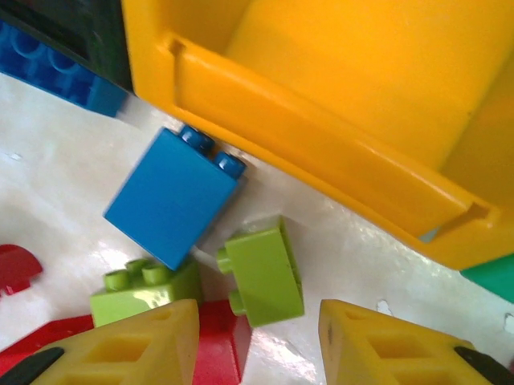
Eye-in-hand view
> Using clock directions with 12 straight ahead, is the blue brick seen at [175, 192] nearer 3 o'clock or 9 o'clock for someone in front of the camera facing it? Return JSON.
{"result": "3 o'clock"}
> Sweeping sideways from the photo's centre, which direction gets you to the orange bin seen at [377, 100] before you hit the edge, left or right? Return JSON.
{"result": "right"}
